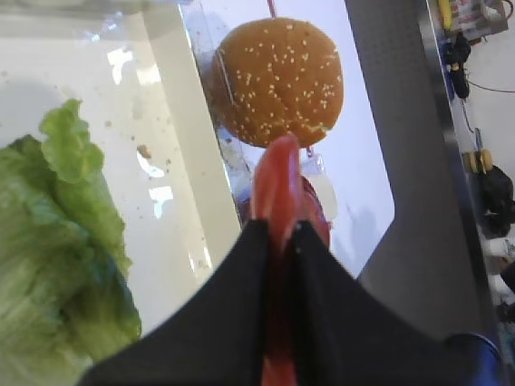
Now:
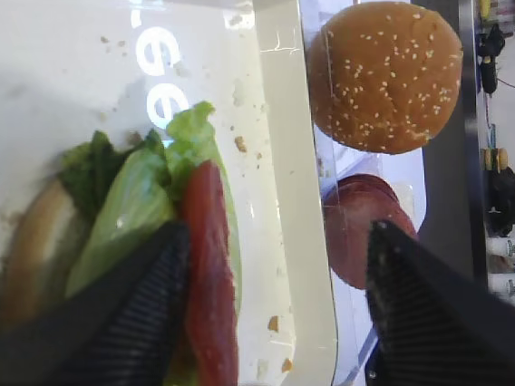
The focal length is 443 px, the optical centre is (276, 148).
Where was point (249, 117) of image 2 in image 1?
[153, 129]
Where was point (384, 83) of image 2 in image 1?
[272, 86]
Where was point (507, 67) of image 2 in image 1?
[479, 72]
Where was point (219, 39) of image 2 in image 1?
[112, 64]
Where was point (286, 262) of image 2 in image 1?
[210, 257]
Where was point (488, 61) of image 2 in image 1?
[456, 68]
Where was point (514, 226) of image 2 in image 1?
[512, 225]
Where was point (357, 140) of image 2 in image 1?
[262, 140]
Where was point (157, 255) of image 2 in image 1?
on the gripper
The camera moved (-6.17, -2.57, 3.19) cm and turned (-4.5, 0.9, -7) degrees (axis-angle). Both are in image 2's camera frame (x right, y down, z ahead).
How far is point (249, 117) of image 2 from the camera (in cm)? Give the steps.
Match in image 1: (153, 129)
Lens distortion: small
With the camera's turn undone = (153, 129) rotated by (4.5, -0.9, 7) degrees = (150, 78)
Shift in x = 150 − 249 = -99 px
Pixels from centre = 150 − 276 = -126 px
Depth = (focal length × move right − pixels from centre × move ahead) ÷ shift = (443 × (-6.17) − (-126) × 3.19) ÷ (-99) = (-2733.31 − (-401.94)) ÷ (-99) = -2331.37 ÷ (-99) = 23.5 cm
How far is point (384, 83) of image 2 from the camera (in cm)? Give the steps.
Match in image 1: (272, 86)
Lens distortion: small
With the camera's turn undone = (272, 86) rotated by (4.5, -0.9, 7) degrees = (275, 50)
Shift in x = 275 − 384 = -109 px
Pixels from centre = 275 − 276 = -1 px
Depth = (focal length × move right − pixels from centre × move ahead) ÷ shift = (443 × (-6.17) − (-1) × 3.19) ÷ (-109) = (-2733.31 − (-3.19)) ÷ (-109) = -2730.12 ÷ (-109) = 25.0 cm
